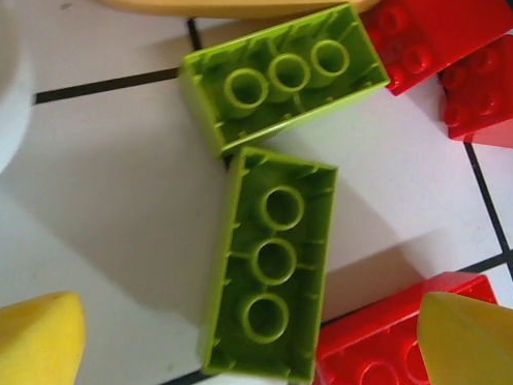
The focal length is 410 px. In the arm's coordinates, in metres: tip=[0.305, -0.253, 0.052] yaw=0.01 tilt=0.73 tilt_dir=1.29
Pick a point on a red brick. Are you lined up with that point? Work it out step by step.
Red brick: at (369, 369)
Spot straight below the gripper: (227, 301)
Gap right in the image ≈ 0.043 m
Gap up in the image ≈ -0.019 m
Image right, in the arm's axes = (cos(yaw), sin(yaw)) = (cos(0.01), sin(0.01)) = (1.000, 0.010)
Image up, in the arm's axes = (-sin(yaw), cos(yaw)) = (-0.010, 1.000)
Move = gap right × image right + gap up × image up = 0.043 × (1.000, 0.010) + (-0.019) × (-0.010, 1.000) = (0.043, -0.019) m
Goal = tip + move = (0.305, -0.253) + (0.043, -0.019) = (0.348, -0.272) m
Length of the move = √(0.043² + (-0.019)²) = 0.047 m
Lined up (within 0.02 m)? 0.047 ≥ 0.02, so no
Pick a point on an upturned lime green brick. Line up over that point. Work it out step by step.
Upturned lime green brick: at (272, 265)
Spot straight below the gripper: (227, 301)
Gap right in the image ≈ 0.014 m
Gap up in the image ≈ 0.010 m
Image right, in the arm's axes = (cos(yaw), sin(yaw)) = (cos(0.01), sin(0.01)) = (1.000, 0.010)
Image up, in the arm's axes = (-sin(yaw), cos(yaw)) = (-0.010, 1.000)
Move = gap right × image right + gap up × image up = 0.014 × (1.000, 0.010) + 0.010 × (-0.010, 1.000) = (0.014, 0.010) m
Goal = tip + move = (0.305, -0.253) + (0.014, 0.010) = (0.319, -0.243) m
Length of the move = √(0.014² + 0.010²) = 0.017 m
Lined up already (within 0.02 m)? 0.017 < 0.02, so yes
